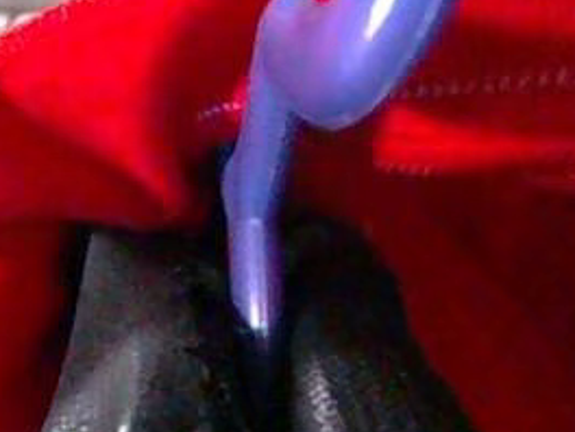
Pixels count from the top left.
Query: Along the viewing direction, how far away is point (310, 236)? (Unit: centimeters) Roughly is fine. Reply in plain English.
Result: From the lens, point (310, 236) is about 8 cm away.
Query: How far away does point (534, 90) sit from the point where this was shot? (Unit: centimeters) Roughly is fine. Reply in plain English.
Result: From the look of it, point (534, 90) is 8 cm from the camera.
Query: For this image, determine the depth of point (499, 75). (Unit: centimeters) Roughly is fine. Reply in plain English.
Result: The camera depth at point (499, 75) is 8 cm.
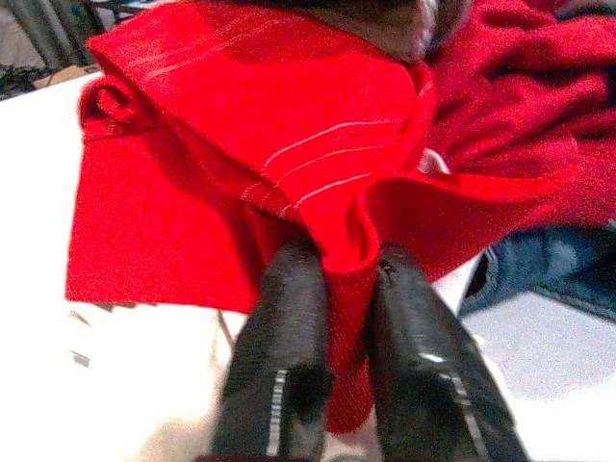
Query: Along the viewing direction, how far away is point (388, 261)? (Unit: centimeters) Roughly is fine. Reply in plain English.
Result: From the lens, point (388, 261) is about 8 cm away.
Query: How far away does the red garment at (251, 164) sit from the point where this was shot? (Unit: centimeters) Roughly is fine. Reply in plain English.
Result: From the look of it, the red garment at (251, 164) is 10 cm from the camera.
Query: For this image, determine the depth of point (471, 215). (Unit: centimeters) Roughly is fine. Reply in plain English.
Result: The camera depth at point (471, 215) is 9 cm.
